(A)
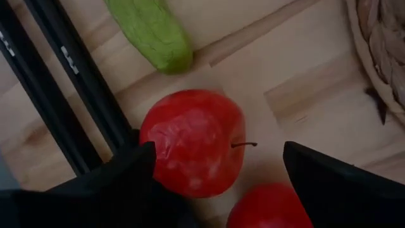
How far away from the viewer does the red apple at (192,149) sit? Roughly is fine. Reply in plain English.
Measured from the camera, the red apple at (192,149) is 13cm away.

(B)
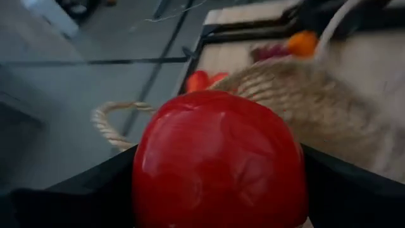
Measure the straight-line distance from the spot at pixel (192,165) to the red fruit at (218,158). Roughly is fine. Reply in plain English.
From the spot at pixel (192,165) to the red fruit at (218,158) it is 1cm.

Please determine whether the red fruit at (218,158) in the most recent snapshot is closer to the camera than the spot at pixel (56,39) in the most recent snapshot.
yes

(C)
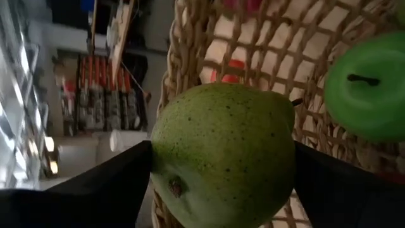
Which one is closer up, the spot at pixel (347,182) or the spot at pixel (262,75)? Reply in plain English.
In the depth comparison of the spot at pixel (347,182) and the spot at pixel (262,75), the closer one is the spot at pixel (347,182).

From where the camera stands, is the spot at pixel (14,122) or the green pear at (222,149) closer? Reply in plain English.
Of the spot at pixel (14,122) and the green pear at (222,149), nearest the camera position is the green pear at (222,149).

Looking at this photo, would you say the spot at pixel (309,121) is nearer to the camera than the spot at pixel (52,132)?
yes

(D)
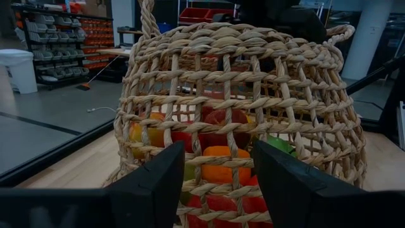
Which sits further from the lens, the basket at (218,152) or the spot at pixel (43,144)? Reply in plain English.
Of the pair the spot at pixel (43,144) and the basket at (218,152), the one farther out is the spot at pixel (43,144).

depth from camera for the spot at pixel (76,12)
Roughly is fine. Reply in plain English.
Seen from the camera, the spot at pixel (76,12) lies at a depth of 394cm.

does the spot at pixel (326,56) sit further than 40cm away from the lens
no

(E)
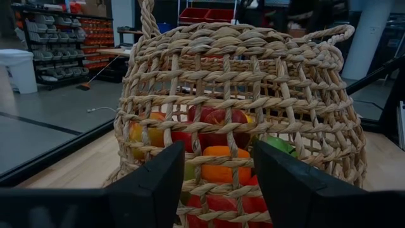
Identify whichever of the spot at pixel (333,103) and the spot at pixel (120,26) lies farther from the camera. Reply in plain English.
Of the two, the spot at pixel (333,103) and the spot at pixel (120,26), the farther is the spot at pixel (120,26).

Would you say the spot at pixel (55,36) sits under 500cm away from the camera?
yes

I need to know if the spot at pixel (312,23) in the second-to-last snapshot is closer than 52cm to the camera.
yes

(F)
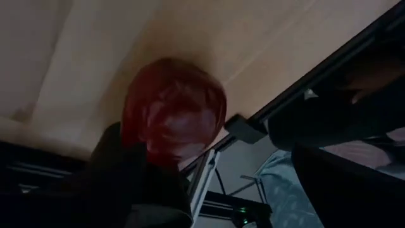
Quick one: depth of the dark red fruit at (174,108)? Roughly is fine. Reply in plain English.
The range from the camera to the dark red fruit at (174,108) is 13cm.

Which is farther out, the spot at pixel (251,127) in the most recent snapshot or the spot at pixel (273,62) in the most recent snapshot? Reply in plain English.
Of the spot at pixel (251,127) in the most recent snapshot and the spot at pixel (273,62) in the most recent snapshot, the more remote from the camera is the spot at pixel (251,127) in the most recent snapshot.

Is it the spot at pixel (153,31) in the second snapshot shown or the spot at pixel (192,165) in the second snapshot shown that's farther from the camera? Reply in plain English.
Comparing the spot at pixel (153,31) in the second snapshot shown with the spot at pixel (192,165) in the second snapshot shown, the object at greater depth is the spot at pixel (153,31) in the second snapshot shown.

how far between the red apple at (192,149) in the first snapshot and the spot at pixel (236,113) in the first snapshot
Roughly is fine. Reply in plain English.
Measured in 3D, the distance from the red apple at (192,149) in the first snapshot to the spot at pixel (236,113) in the first snapshot is 5cm.

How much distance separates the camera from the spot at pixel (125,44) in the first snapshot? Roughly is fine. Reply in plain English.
The z-distance from the camera to the spot at pixel (125,44) in the first snapshot is 20cm.

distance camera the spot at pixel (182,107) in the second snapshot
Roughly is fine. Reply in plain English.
The range from the camera to the spot at pixel (182,107) in the second snapshot is 8cm.

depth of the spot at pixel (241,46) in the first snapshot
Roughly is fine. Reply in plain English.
Along the camera's viewing axis, the spot at pixel (241,46) in the first snapshot is 18cm out.

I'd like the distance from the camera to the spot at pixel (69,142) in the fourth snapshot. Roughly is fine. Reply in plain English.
Looking through the camera, the spot at pixel (69,142) in the fourth snapshot is about 43cm away.

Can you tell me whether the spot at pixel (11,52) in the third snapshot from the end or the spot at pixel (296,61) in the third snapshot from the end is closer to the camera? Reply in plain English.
Looking at the spot at pixel (11,52) in the third snapshot from the end and the spot at pixel (296,61) in the third snapshot from the end, the camera sits closer to the spot at pixel (296,61) in the third snapshot from the end.

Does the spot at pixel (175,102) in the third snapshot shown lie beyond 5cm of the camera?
yes

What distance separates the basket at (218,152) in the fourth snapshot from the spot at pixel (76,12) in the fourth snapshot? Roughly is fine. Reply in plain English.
The distance of the basket at (218,152) in the fourth snapshot from the spot at pixel (76,12) in the fourth snapshot is about 497cm.

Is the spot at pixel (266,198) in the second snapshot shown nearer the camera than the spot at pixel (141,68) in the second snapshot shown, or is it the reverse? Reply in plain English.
Of the spot at pixel (266,198) in the second snapshot shown and the spot at pixel (141,68) in the second snapshot shown, nearest the camera position is the spot at pixel (266,198) in the second snapshot shown.

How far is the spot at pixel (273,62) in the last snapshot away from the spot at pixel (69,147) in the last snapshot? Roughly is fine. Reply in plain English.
Taking depth into account, the spot at pixel (273,62) in the last snapshot and the spot at pixel (69,147) in the last snapshot are 24cm apart.

